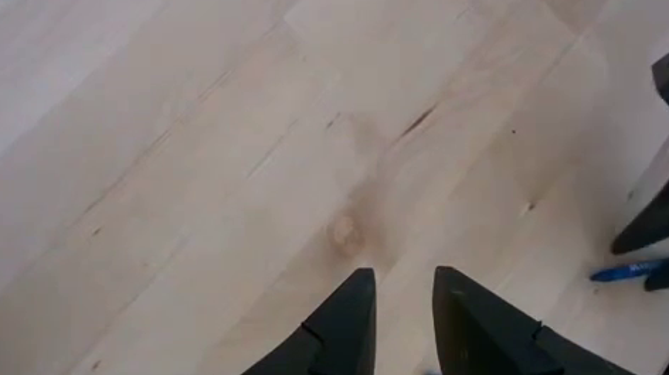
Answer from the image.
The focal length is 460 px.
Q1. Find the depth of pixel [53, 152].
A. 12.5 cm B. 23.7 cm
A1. B

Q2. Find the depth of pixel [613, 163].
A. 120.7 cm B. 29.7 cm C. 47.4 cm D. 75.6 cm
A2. B

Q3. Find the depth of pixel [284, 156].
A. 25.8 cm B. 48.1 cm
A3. A

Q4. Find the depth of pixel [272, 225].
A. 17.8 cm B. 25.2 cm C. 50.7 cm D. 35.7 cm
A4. B

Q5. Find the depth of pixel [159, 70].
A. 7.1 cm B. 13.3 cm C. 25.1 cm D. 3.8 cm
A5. C

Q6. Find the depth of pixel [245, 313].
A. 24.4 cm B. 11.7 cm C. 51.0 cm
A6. A

